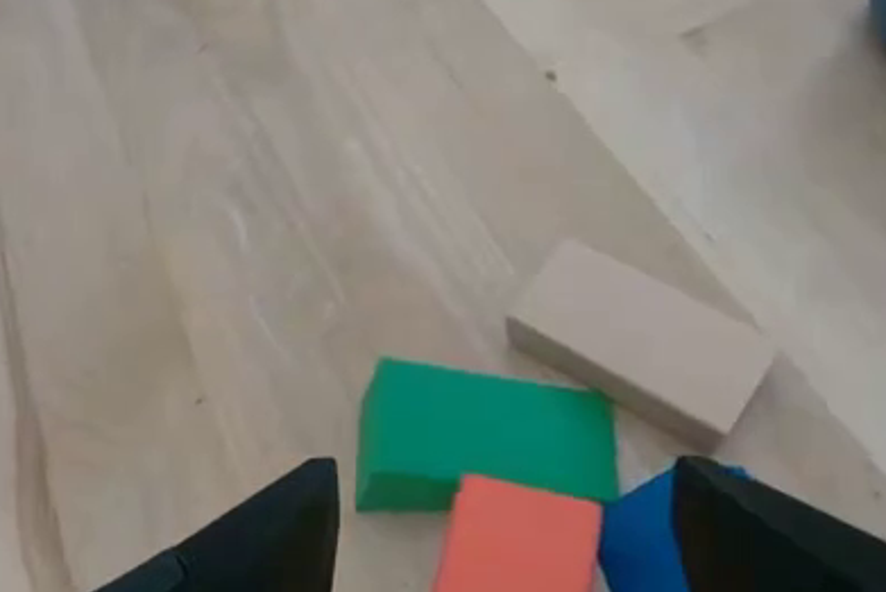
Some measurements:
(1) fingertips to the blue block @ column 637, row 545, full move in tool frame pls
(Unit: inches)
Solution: 1.3 inches right, then 1.5 inches down, then 1.5 inches forward
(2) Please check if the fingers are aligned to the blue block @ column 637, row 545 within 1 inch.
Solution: No
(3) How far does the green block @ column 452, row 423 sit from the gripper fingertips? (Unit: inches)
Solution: 2.4 inches
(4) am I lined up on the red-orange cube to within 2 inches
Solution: Yes
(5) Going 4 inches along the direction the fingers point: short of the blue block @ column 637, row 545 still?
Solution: No
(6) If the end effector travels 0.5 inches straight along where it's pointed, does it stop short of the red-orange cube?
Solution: Yes
